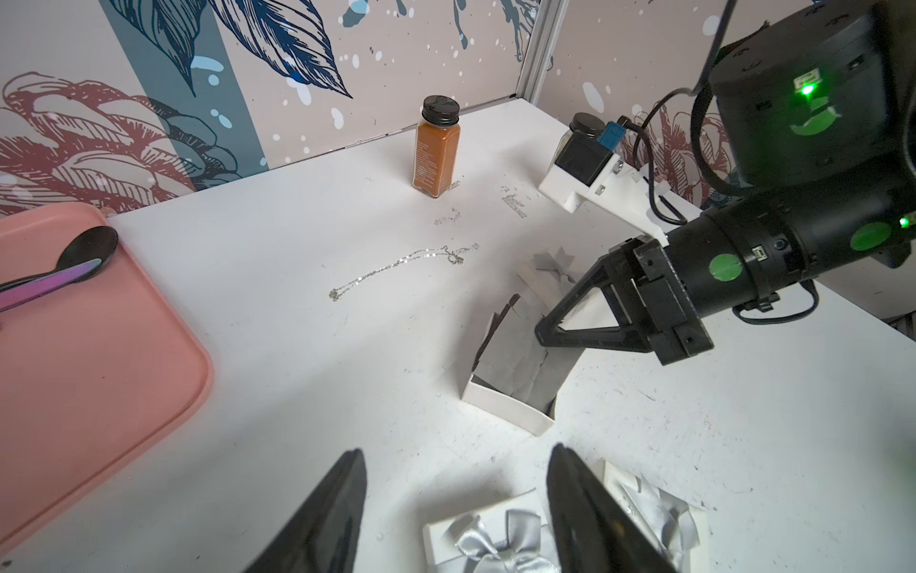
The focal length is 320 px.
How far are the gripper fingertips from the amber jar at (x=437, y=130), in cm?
34.7cm

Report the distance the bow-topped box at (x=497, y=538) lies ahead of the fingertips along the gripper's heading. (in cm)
4.3cm

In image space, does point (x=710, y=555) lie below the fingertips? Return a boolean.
true

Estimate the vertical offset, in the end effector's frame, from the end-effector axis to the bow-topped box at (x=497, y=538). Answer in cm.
down 12.5cm

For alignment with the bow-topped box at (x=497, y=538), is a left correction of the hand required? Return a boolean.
false

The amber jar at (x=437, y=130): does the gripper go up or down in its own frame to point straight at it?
up

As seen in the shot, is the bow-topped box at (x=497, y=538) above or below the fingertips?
below

